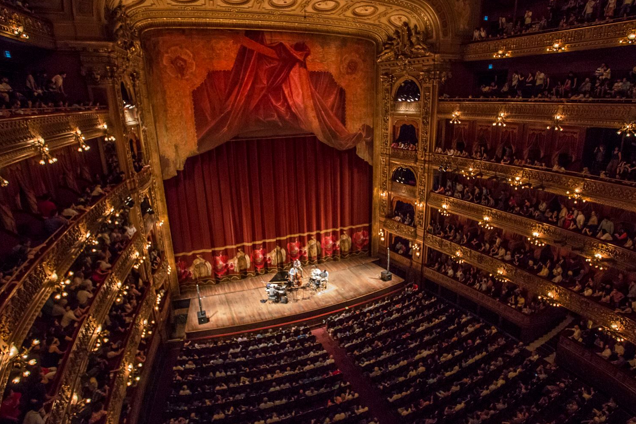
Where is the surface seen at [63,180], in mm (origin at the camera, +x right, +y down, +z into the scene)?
(-6252, -795, 9792)

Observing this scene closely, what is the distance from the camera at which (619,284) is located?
478 inches

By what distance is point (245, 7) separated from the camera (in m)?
14.4

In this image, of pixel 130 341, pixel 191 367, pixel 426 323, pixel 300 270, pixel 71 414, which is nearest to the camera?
pixel 71 414

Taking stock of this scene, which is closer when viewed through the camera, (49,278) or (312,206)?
(49,278)

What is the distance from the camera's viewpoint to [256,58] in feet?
53.3

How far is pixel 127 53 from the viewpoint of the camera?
1253 cm

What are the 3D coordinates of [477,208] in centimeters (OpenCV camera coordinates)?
(635, -16, 1516)

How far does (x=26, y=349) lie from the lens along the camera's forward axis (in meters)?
6.56

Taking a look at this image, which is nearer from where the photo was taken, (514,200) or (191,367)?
(191,367)

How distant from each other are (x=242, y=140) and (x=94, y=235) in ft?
29.7

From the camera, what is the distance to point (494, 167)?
14289 millimetres

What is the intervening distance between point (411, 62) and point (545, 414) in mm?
13325

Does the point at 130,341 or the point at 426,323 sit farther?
the point at 426,323

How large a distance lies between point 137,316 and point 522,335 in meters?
13.0

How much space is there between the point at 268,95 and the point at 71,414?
1294 cm

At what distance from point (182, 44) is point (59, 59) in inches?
212

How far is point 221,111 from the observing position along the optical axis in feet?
52.9

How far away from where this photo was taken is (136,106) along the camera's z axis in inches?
549

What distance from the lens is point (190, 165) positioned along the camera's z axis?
16.8 meters

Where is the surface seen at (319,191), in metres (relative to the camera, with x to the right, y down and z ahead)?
(0.09, -1.03, 19.28)

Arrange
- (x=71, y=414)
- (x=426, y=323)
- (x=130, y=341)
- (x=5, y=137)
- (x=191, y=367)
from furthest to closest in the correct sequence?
1. (x=426, y=323)
2. (x=191, y=367)
3. (x=130, y=341)
4. (x=71, y=414)
5. (x=5, y=137)

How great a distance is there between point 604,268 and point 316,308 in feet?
33.8
